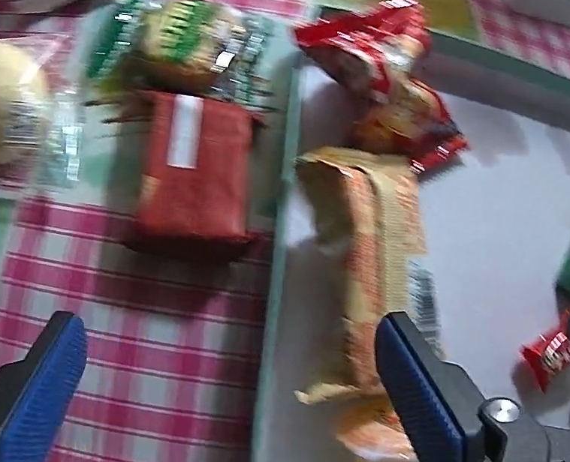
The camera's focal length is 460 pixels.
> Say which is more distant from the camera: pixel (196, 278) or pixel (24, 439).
Pixel (196, 278).
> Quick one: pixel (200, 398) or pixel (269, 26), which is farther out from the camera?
Pixel (269, 26).
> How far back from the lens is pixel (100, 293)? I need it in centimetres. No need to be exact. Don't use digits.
Eighteen centimetres.
